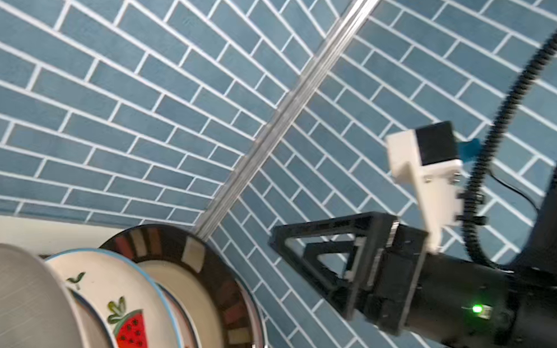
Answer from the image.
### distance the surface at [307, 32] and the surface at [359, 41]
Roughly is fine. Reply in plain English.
I'd say 119 mm.

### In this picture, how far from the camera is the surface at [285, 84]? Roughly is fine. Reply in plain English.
Close to 840 mm.

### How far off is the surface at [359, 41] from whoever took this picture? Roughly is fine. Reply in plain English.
I'd say 833 mm.

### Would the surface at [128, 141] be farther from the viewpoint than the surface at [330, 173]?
No.

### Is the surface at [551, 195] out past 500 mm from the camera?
No.

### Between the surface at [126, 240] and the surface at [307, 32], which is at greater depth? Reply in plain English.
The surface at [307, 32] is more distant.

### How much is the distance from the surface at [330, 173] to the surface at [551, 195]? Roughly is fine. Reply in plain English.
~578 mm

